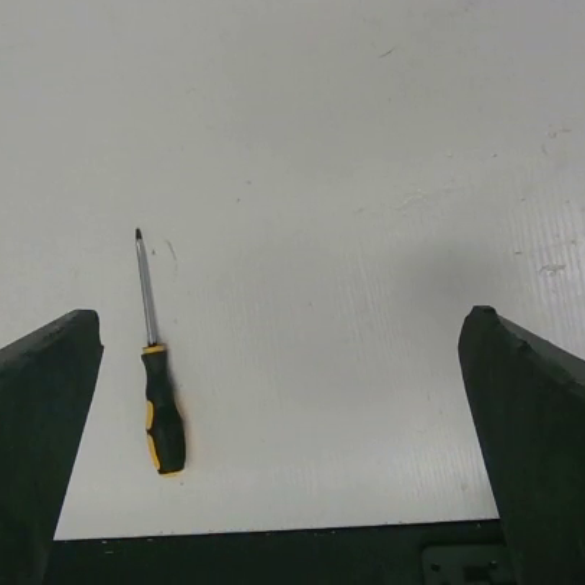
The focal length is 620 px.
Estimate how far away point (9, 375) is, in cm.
10.0
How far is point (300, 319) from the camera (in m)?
0.480
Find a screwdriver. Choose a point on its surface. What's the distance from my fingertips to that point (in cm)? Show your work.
Where the fingertips would meet: at (271, 311), depth ≈ 14.9 cm
Screwdriver: at (160, 405), depth ≈ 49.1 cm
Forward = object depth - fingertip depth = 49.1 - 14.9 = 34.2 cm
Right of the fingertips ≈ -9.1 cm
Down from the fingertips ≈ 11.6 cm
Distance = √(forward² + right² + down²) = √(34.2² + (-9.1)² + 11.6²) = 37.2 cm
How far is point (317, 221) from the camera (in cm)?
47.7
